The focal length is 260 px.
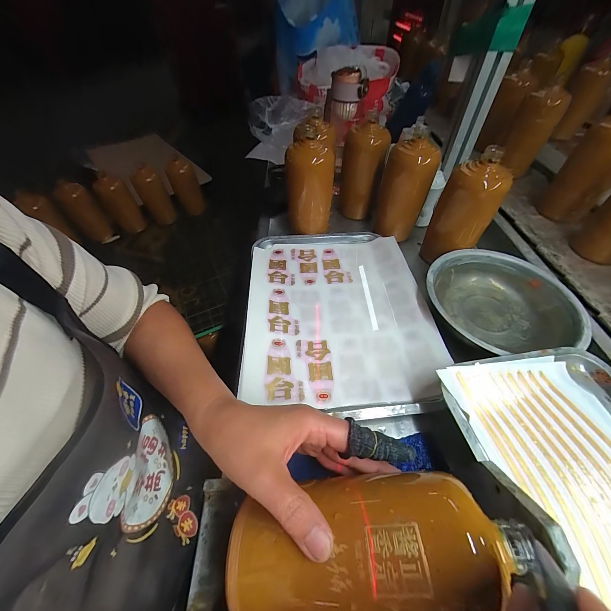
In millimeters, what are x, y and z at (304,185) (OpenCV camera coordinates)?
(-1, -216, 471)

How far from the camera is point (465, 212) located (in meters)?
0.413

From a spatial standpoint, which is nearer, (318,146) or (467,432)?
(467,432)

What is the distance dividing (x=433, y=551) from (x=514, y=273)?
422 mm

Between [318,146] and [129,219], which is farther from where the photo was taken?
[129,219]

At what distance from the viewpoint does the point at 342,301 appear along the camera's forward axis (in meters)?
0.428

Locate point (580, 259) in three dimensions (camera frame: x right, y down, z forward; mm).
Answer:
(476, -80, 453)

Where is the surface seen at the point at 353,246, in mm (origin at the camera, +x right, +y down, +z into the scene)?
(93, -116, 512)

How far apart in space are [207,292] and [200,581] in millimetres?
581

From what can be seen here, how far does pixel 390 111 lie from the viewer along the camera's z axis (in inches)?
32.29

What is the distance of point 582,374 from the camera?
0.299 m

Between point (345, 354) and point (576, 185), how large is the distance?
56.7cm

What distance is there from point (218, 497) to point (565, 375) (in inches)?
15.60

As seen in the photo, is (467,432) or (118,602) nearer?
(118,602)

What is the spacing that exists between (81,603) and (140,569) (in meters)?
0.045

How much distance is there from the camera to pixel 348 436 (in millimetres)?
192

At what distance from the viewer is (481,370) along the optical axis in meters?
0.288

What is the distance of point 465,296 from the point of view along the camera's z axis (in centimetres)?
41.5

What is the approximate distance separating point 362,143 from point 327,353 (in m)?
0.427

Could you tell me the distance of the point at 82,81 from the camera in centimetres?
107.0

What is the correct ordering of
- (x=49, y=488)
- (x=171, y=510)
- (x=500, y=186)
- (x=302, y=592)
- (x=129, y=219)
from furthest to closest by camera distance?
1. (x=129, y=219)
2. (x=500, y=186)
3. (x=171, y=510)
4. (x=302, y=592)
5. (x=49, y=488)

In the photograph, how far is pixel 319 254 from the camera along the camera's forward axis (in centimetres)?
49.6

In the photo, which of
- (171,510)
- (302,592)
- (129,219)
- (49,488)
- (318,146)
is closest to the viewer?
(49,488)
